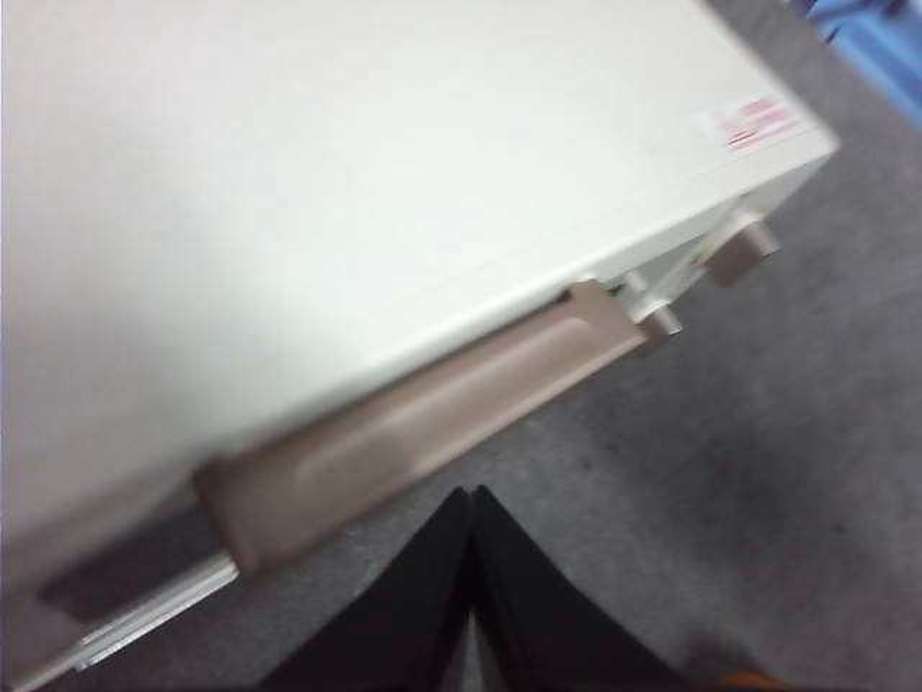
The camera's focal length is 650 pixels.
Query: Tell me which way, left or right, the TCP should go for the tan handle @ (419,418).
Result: Left
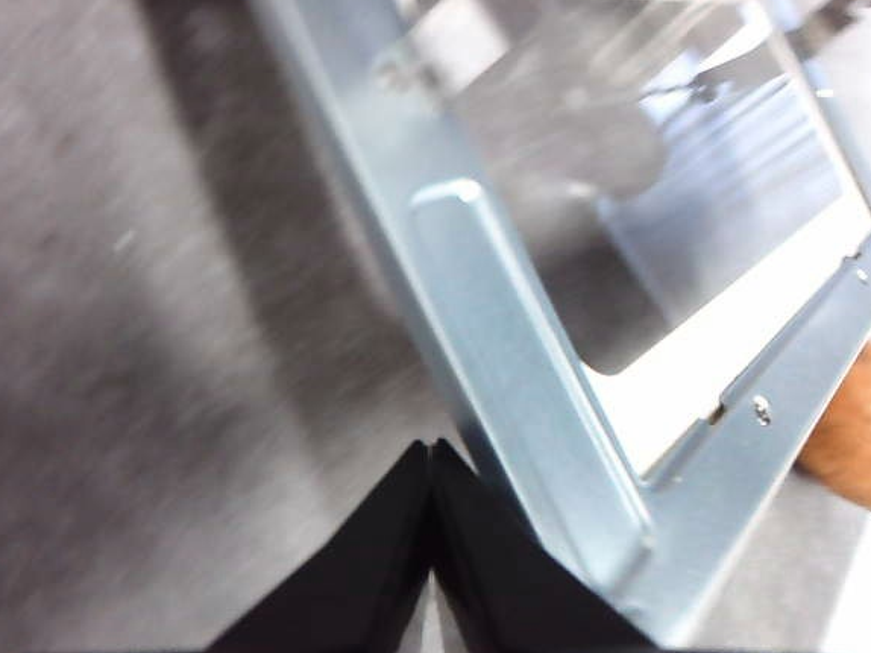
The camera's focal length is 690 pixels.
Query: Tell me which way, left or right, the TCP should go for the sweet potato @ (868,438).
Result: Right
